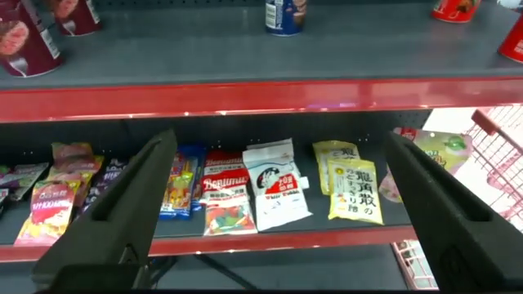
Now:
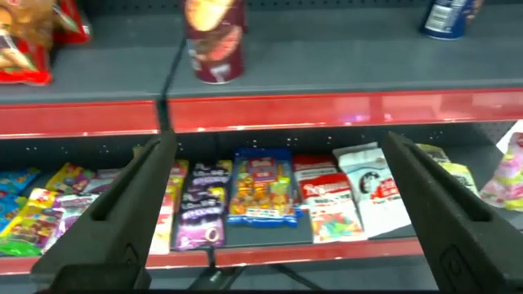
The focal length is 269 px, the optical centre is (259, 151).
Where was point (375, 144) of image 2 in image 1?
[290, 140]
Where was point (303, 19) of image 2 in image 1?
[168, 18]
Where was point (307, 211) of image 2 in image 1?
[204, 205]
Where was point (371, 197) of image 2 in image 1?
[266, 192]
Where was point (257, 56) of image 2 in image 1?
[87, 53]
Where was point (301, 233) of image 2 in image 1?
[195, 226]
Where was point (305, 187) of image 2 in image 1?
[204, 182]
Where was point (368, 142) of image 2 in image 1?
[285, 138]
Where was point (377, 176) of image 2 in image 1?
[277, 172]
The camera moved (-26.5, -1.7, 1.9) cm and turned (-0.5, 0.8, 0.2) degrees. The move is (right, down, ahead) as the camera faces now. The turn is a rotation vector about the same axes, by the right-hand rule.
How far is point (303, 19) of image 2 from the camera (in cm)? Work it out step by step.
Match in image 1: (168, 18)
Lens distortion: small
Without the rotation = (168, 18) rotated by (0.5, -0.8, -0.2) degrees = (163, 15)
Parallax in x = 163 − 303 = -140 px
Pixels from centre = 163 − 259 = -96 px
Depth = (focal length × move right − pixels from centre × move ahead) / parallax = (269 × (-26.5) − (-96) × 1.9) / (-140) = (-7128.5 − (-182.4)) / (-140) = -6946.1 / (-140) = 49.6 cm
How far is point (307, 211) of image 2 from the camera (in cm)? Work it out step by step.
Match in image 1: (204, 205)
Lens distortion: small
Without the rotation = (204, 205) rotated by (0.5, -0.8, -0.2) degrees = (200, 203)
Parallax in x = 200 − 307 = -107 px
Pixels from centre = 200 − 259 = -59 px
Depth = (focal length × move right − pixels from centre × move ahead) / parallax = (269 × (-26.5) − (-59) × 1.9) / (-107) = (-7128.5 − (-112.1)) / (-107) = -7016.4 / (-107) = 65.6 cm
